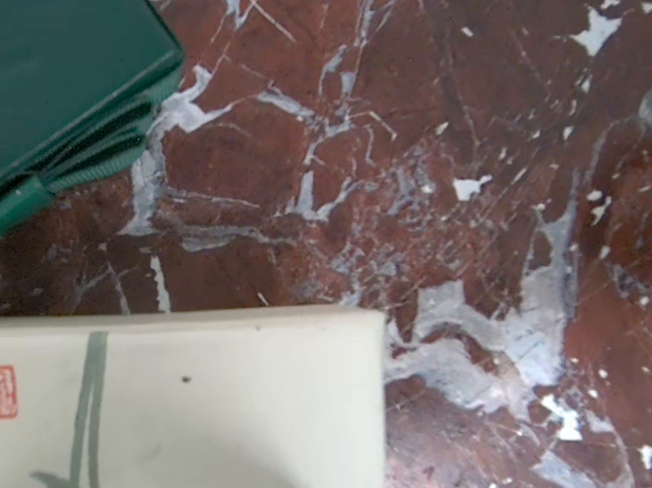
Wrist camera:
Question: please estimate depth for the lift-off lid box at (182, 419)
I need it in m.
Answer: Roughly 0.096m.

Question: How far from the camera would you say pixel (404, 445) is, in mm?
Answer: Roughly 150mm.

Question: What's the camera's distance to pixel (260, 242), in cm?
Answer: Roughly 14.0cm.

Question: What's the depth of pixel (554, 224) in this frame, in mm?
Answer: Roughly 164mm.

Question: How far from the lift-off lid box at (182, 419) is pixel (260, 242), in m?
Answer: Roughly 0.053m.

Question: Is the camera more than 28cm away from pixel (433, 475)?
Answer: Nope.

